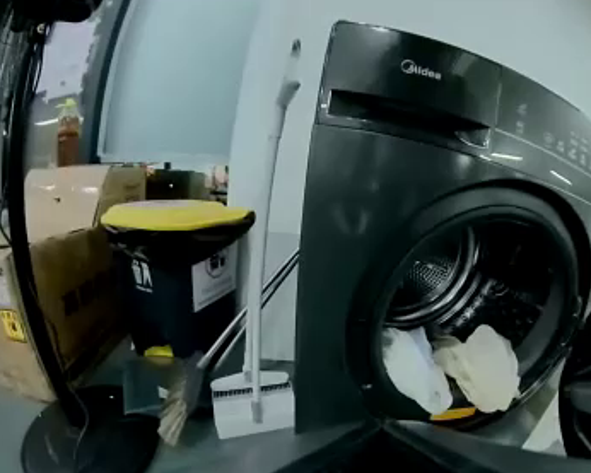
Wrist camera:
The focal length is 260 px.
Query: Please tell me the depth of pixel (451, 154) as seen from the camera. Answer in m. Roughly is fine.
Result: 0.26 meters.
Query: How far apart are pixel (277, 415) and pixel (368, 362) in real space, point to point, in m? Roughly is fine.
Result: 0.45 meters.
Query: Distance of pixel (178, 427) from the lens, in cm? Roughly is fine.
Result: 53 centimeters.
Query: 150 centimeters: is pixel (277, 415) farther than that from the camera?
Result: No.
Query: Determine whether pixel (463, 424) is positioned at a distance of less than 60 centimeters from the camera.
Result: Yes.
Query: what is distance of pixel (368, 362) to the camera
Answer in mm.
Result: 338 millimeters.
